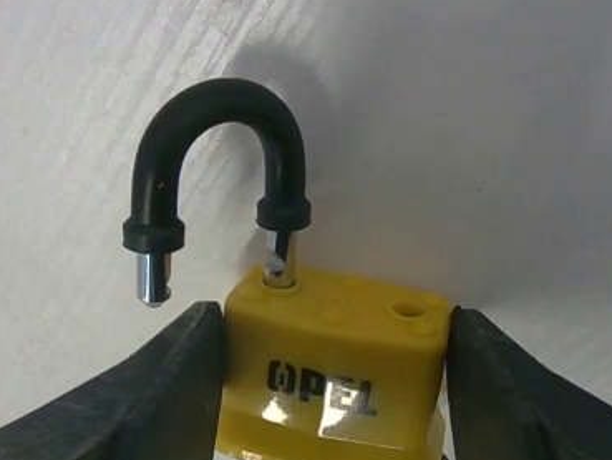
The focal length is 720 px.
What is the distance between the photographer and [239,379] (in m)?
0.139

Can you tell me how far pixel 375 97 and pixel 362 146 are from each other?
0.035ft

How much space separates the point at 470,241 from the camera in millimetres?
147

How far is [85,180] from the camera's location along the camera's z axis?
6.22 inches

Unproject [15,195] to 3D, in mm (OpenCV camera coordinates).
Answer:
(-64, -8, 163)

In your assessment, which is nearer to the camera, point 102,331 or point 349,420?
point 349,420

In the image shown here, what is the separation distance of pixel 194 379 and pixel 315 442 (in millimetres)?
36

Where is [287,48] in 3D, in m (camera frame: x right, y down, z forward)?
(-0.003, -0.034, 0.137)

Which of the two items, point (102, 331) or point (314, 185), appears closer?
point (314, 185)

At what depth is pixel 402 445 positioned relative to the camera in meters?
0.135

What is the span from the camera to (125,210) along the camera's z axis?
6.26 inches

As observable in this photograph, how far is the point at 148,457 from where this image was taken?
8.7 centimetres

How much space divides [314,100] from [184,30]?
1.10 inches

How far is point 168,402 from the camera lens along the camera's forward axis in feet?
0.319

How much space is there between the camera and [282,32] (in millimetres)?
135

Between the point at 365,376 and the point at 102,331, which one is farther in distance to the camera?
the point at 102,331

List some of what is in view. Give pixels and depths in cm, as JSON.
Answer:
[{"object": "yellow padlock", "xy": [335, 379], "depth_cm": 13.4}]

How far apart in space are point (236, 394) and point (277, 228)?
3.3 centimetres
